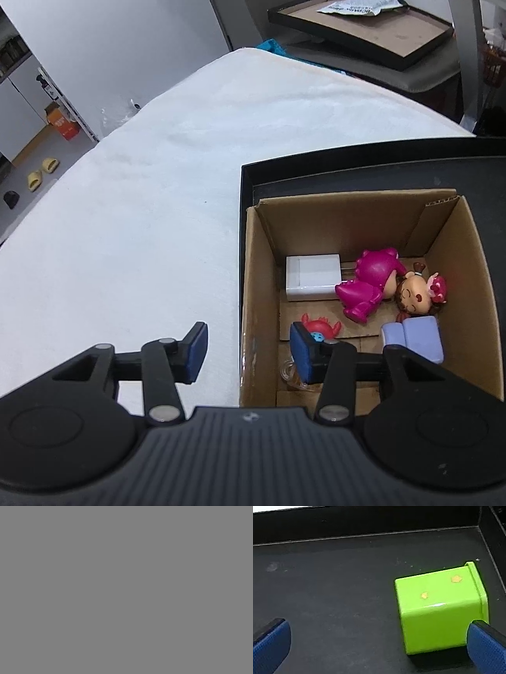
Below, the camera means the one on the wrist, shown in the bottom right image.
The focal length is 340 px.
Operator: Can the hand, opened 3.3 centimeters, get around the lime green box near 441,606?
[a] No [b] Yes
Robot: [a] No
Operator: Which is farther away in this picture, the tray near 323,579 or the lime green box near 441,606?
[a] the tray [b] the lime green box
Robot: [a] the tray
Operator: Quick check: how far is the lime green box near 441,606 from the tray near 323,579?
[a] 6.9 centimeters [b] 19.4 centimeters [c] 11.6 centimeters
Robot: [c] 11.6 centimeters
